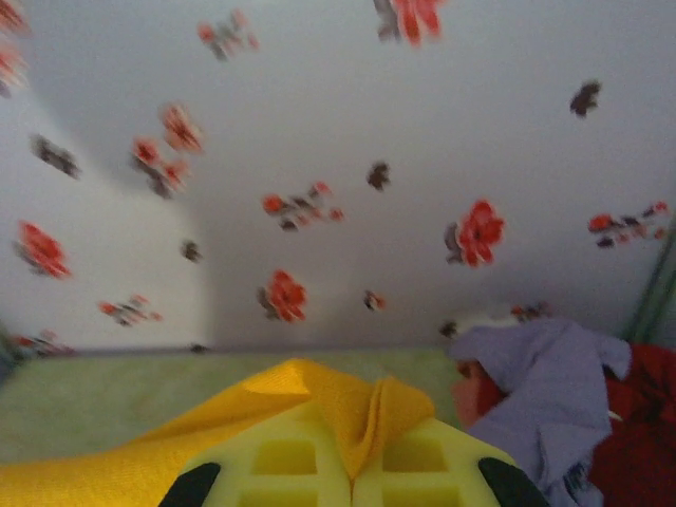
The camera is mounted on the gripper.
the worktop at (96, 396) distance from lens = 0.730 m
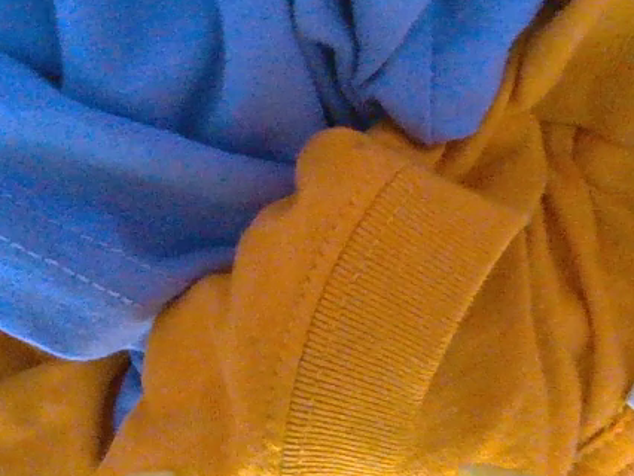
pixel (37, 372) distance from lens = 0.144 m
